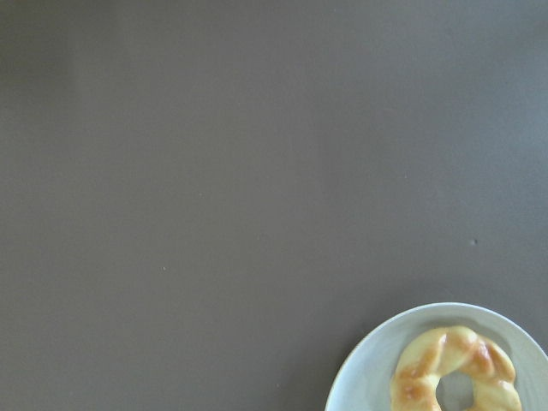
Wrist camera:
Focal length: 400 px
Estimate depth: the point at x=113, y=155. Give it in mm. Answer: Approx. 316 mm
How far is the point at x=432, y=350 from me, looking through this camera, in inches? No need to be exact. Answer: Approx. 12 in
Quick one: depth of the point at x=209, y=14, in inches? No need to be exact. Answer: Approx. 13 in
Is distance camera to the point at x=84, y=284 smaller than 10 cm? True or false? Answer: False
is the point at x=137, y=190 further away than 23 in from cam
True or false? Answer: False
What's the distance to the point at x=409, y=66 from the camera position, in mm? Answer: Approx. 356 mm
